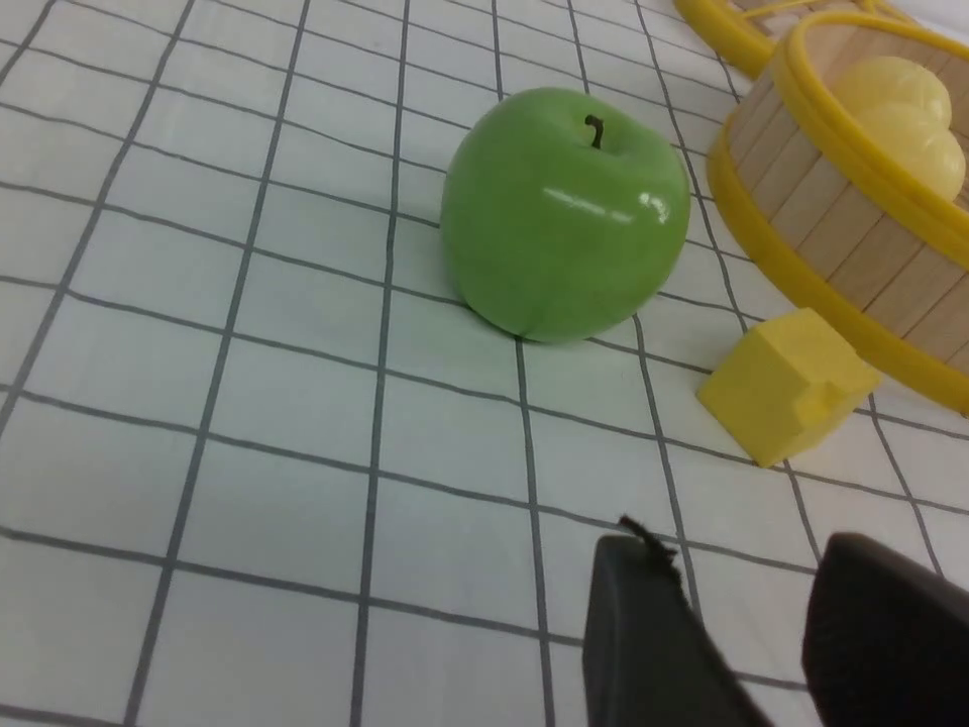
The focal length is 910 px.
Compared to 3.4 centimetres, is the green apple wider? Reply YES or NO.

YES.

